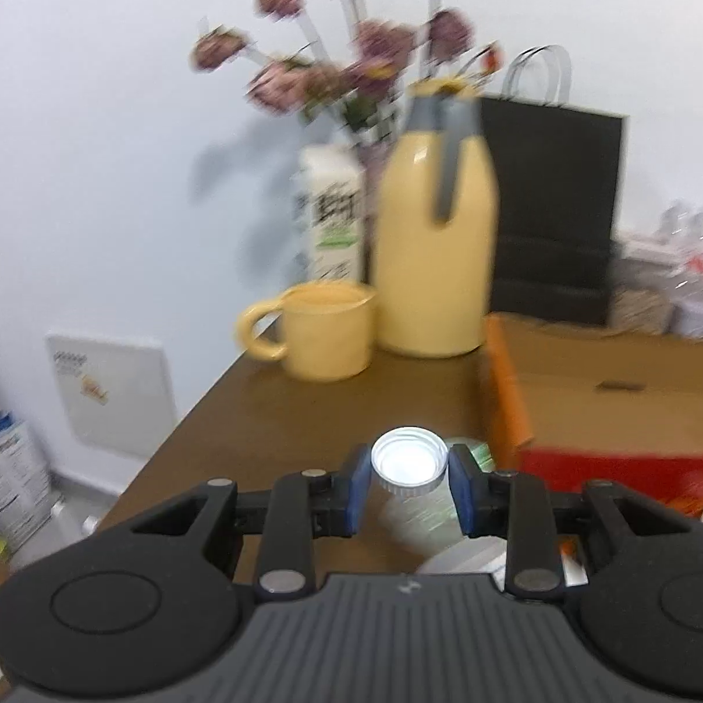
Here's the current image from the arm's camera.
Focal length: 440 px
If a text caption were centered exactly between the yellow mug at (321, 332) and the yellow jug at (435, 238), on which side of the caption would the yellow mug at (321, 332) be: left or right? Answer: left
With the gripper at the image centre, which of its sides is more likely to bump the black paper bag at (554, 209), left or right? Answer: right
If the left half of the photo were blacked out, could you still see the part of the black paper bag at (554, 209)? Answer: yes
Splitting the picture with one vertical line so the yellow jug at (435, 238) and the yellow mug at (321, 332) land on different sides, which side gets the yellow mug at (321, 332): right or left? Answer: left
